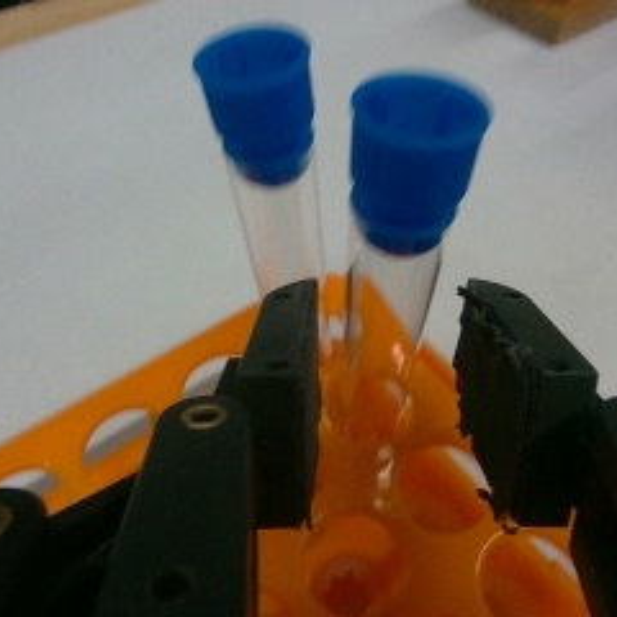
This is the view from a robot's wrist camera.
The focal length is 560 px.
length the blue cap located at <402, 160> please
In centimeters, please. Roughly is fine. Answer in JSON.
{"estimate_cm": 2}
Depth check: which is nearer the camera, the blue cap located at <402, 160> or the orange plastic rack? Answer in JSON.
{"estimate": "blue cap"}
